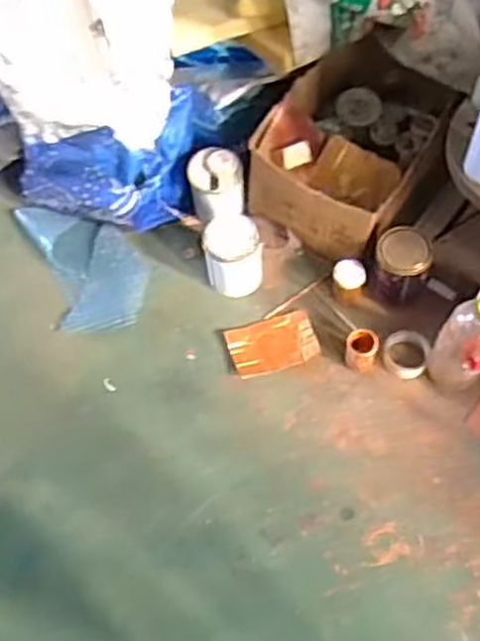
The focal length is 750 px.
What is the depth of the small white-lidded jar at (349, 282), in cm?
145.8
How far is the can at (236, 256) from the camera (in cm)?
146.7
